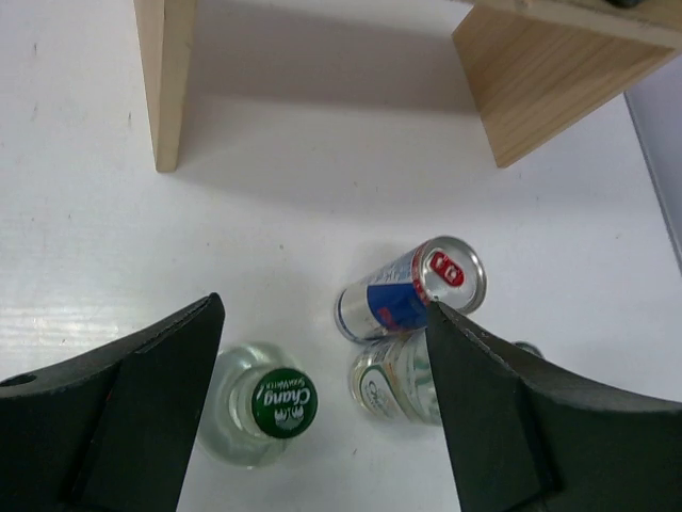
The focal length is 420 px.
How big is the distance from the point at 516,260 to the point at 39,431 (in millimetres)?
480

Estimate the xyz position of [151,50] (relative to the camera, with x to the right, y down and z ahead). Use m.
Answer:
(-0.123, -0.136, 0.271)

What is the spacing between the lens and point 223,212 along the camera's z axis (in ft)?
1.140

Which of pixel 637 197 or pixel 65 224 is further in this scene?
pixel 637 197

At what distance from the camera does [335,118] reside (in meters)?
0.424

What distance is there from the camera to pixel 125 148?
0.330 m

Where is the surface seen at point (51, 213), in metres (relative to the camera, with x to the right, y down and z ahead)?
(-0.206, -0.032, 0.295)

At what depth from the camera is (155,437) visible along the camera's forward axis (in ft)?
0.319

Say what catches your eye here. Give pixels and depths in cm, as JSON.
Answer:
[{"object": "green cap", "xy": [272, 403], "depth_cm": 15.8}, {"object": "short blue-silver can", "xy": [410, 290], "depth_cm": 25.7}]

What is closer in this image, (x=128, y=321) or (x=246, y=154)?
(x=128, y=321)

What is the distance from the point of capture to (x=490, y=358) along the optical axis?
0.091 m

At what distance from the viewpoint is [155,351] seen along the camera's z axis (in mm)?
97

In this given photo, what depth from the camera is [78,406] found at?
0.225 feet

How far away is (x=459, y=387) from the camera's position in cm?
11.0

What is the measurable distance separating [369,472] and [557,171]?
45.3cm

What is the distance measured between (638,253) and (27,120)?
0.711m

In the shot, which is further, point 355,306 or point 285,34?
point 285,34

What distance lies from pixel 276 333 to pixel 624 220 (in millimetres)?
533
